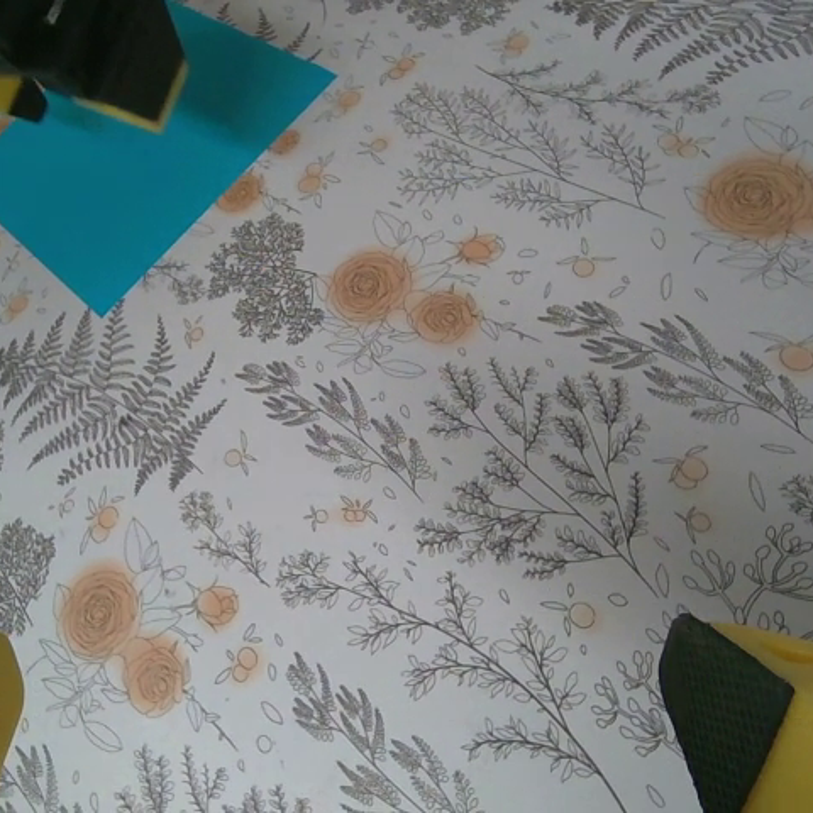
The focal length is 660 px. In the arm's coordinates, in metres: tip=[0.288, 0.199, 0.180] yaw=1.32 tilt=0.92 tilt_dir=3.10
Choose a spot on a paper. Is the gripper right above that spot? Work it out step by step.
Paper: pixel (116, 193)
Spot straight below the gripper: (468, 696)
Gap right in the image ≈ -0.181 m
Gap up in the image ≈ 0.284 m
Image right, in the arm's axes = (cos(yaw), sin(yaw)) = (cos(1.32), sin(1.32)) = (0.248, 0.969)
Image up, in the arm's axes = (-sin(yaw), cos(yaw)) = (-0.969, 0.248)
Move = gap right × image right + gap up × image up = -0.181 × (0.248, 0.969) + 0.284 × (-0.969, 0.248) = (-0.320, -0.105) m
New position = tip + move = (0.288, 0.199) + (-0.320, -0.105) = (-0.032, 0.094) m
Length of the move = √((-0.320)² + (-0.105)²) = 0.337 m
Lined up (within 0.02 m)? 0.337 ≥ 0.02, so no
